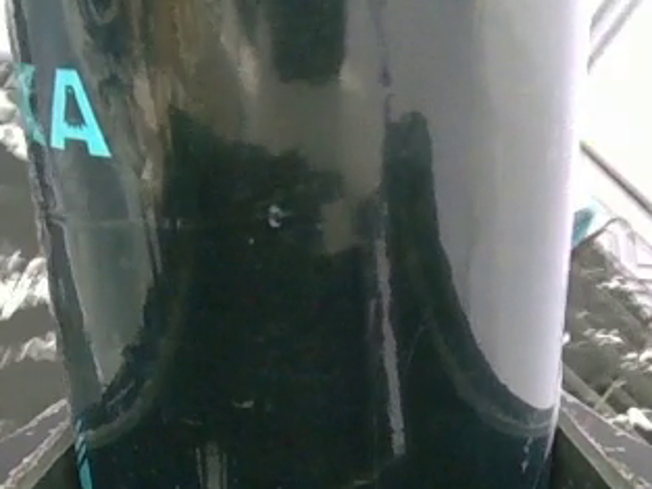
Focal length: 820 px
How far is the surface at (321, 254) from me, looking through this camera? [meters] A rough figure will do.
0.08 meters
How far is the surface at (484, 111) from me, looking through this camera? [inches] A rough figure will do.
3 inches
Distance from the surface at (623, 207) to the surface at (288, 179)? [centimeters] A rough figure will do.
70 centimeters
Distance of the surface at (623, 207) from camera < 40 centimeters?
No
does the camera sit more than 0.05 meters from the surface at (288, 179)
Yes
